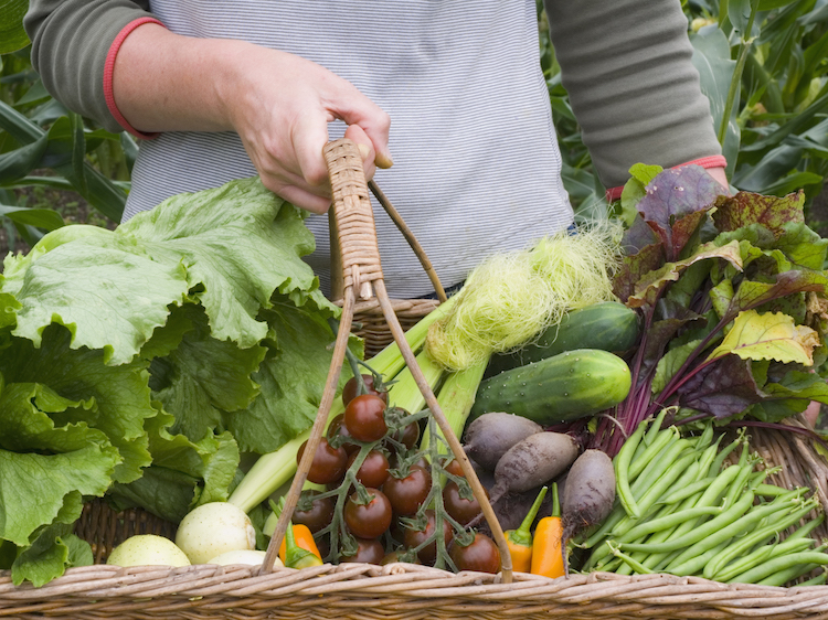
- line length the wicker basket at pixel (368,599) to the green bean at pixel (711,543) (centimetres): 26.3
- estimated depth of the green bean at pixel (711,543) (centimetres): 95.9
- the cucumber at pixel (556,387) distance from the basket handle at pixel (367,288) (centimetres): 20.9
